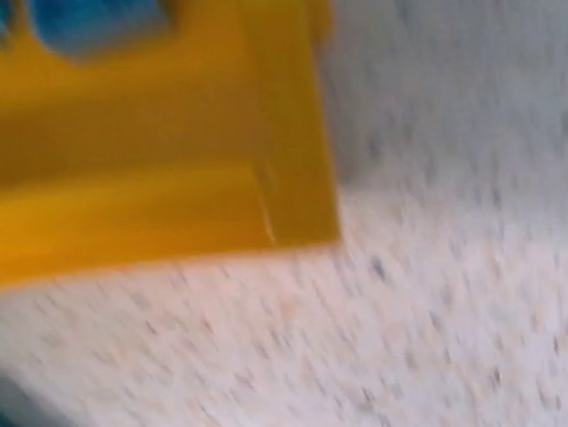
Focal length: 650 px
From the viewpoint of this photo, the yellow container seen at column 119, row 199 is 0.14 m away.
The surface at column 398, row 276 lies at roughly 0.17 m from the camera.
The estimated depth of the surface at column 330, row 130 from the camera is 0.18 m.
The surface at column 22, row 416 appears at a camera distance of 0.19 m.
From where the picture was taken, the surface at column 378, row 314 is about 0.17 m away.
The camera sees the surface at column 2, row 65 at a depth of 0.19 m.
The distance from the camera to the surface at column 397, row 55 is 0.18 m.
